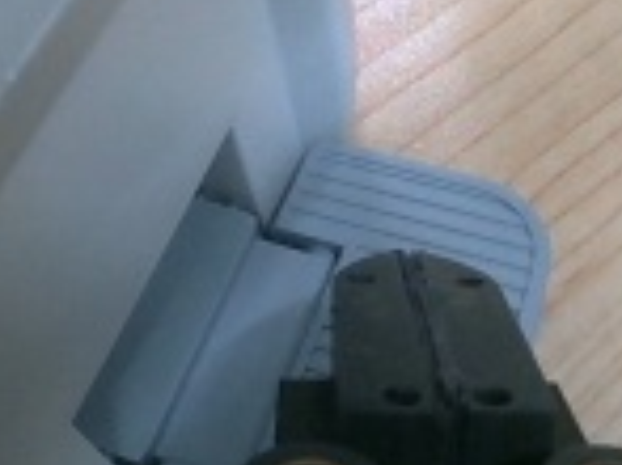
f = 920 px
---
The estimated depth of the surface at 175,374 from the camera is 10.0 cm.
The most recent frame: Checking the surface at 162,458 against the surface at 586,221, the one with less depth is the surface at 162,458.
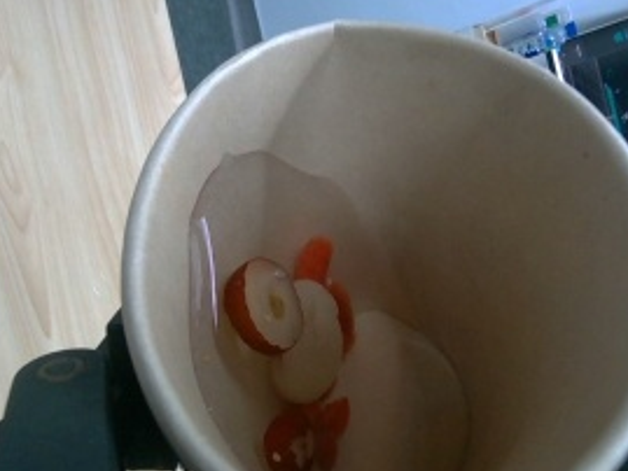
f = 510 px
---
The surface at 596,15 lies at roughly 144.0 cm from the camera.
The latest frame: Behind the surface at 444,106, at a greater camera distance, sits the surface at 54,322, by 23.6 cm.
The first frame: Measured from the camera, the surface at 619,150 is 14.0 cm away.
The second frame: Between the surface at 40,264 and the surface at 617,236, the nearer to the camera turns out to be the surface at 617,236.
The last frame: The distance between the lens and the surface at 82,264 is 36.8 cm.
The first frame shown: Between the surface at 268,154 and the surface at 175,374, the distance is 3.2 cm.
